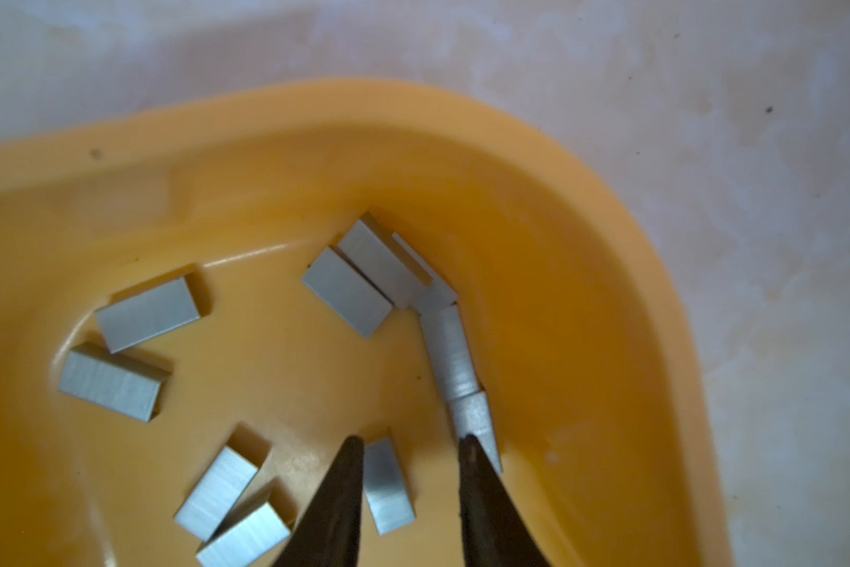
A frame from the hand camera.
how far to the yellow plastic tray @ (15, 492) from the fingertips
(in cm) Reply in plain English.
Distance from the fingertips to the yellow plastic tray: 10.3 centimetres.
